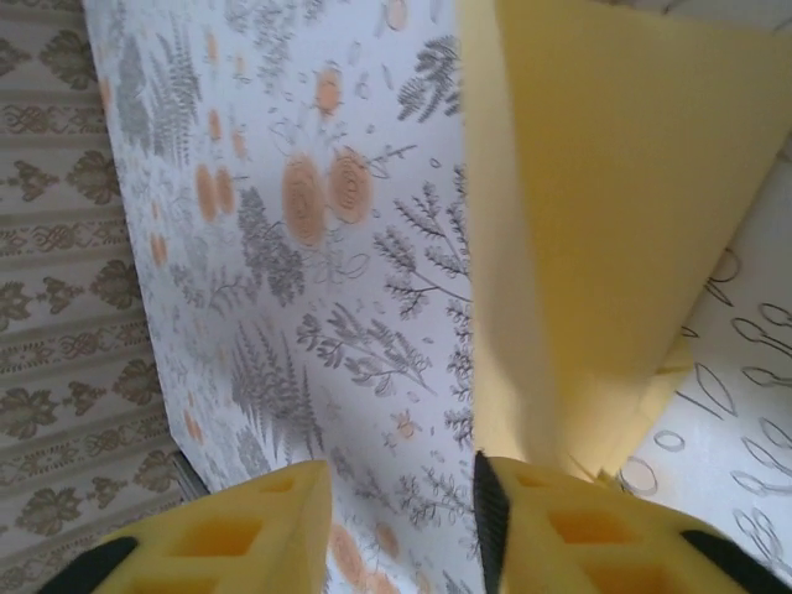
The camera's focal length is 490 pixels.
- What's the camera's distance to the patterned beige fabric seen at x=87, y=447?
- 65.3cm
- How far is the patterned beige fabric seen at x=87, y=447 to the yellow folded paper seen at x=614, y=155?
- 76.3cm
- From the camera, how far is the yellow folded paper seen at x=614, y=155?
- 10.4cm
